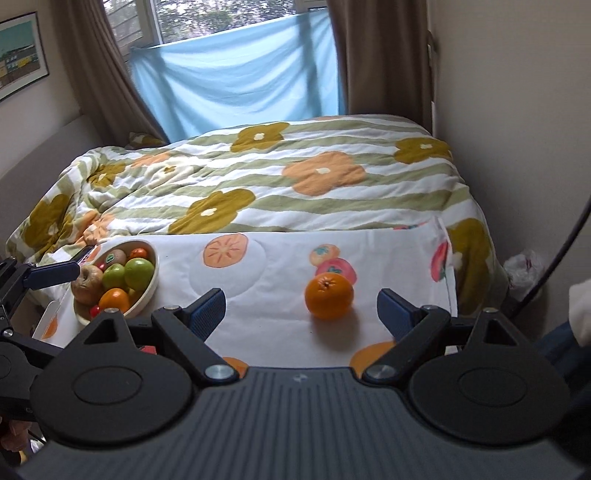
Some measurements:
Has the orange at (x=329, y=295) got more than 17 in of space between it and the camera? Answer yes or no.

no

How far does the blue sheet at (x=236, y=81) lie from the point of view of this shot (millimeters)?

Somewhere near 1468 mm.

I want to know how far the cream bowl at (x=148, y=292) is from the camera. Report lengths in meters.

It's 0.368 m away.

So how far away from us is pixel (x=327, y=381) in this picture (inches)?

Somewhere near 2.1 in.

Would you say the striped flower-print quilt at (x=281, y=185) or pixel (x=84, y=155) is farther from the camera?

That would be pixel (x=84, y=155).

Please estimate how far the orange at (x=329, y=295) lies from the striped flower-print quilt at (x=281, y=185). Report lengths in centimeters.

That's roughly 65.1 cm.

